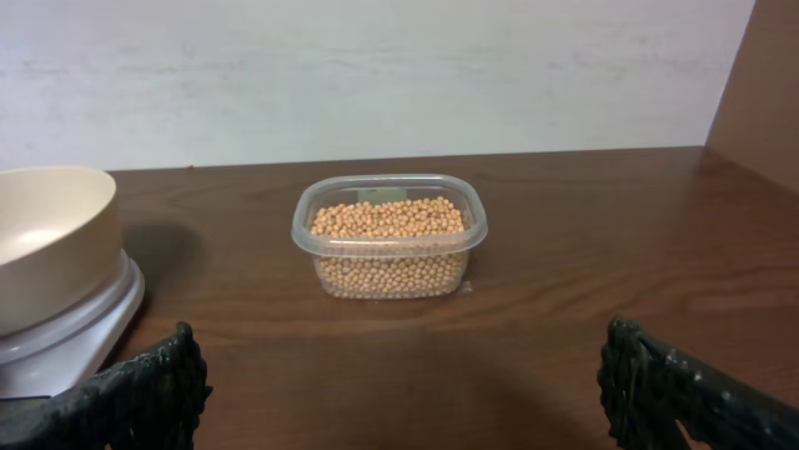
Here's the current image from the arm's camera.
> What about the bowl at pixel 79,204, within 80 cm of the jaw tips? (yes/no)
yes
> Work out how far left or right the scale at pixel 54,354 is from the claw. [cm] Roughly is fine. Leave out the unit. Use signs: + is right.
-24
> 30 cm forward along the gripper axis — would that still leave it short of the scale? (yes/no)
no
